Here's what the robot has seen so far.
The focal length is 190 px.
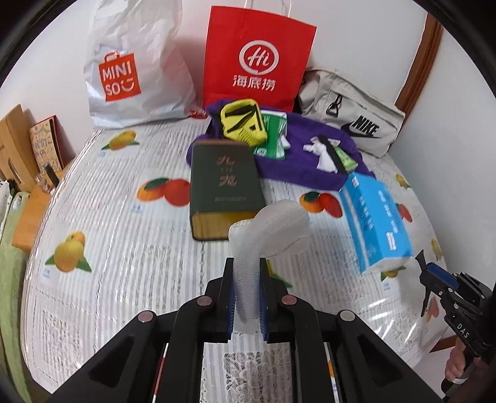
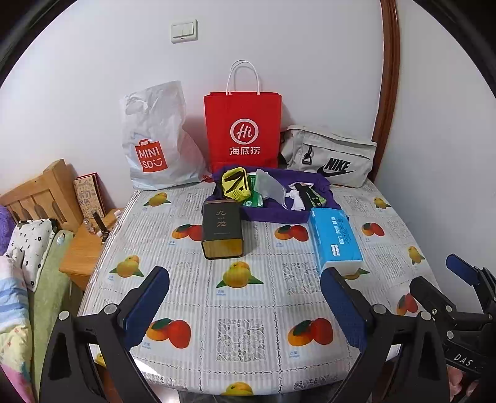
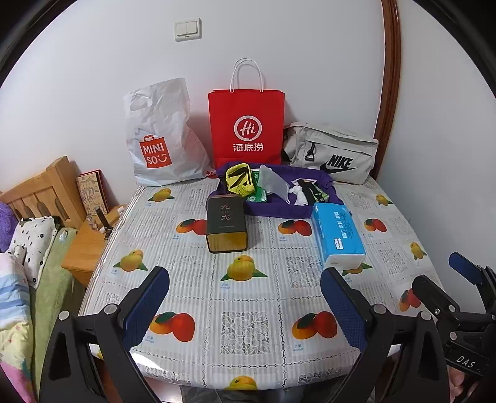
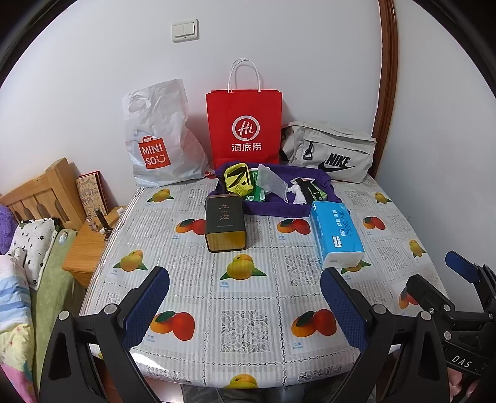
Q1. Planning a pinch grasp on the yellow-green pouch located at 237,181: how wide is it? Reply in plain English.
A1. Best guess: 73mm.

